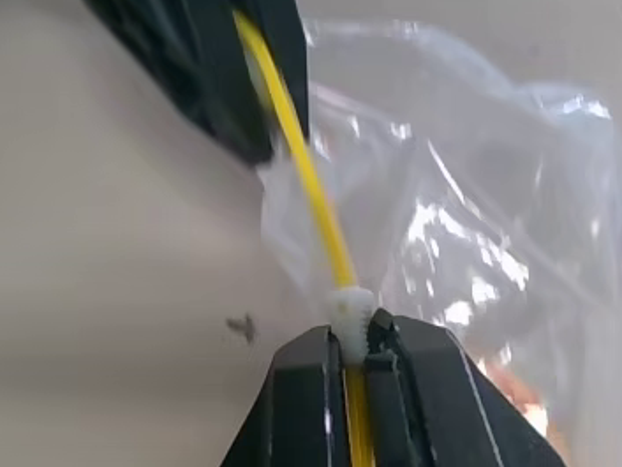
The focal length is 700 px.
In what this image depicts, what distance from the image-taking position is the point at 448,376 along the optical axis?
0.076 meters

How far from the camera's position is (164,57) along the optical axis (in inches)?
4.93

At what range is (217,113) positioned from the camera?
124 millimetres

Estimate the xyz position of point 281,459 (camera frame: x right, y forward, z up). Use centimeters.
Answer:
(-0.3, 6.6, -2.2)

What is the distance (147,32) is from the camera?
0.122 metres

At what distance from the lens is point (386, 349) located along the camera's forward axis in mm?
86

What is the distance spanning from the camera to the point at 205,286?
159mm

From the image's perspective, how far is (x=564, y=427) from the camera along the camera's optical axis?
18.1cm

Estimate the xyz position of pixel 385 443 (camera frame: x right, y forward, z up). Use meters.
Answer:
(0.007, 0.068, -0.021)

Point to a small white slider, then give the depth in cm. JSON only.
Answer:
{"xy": [348, 305], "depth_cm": 9.1}

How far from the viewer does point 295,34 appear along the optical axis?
129 millimetres
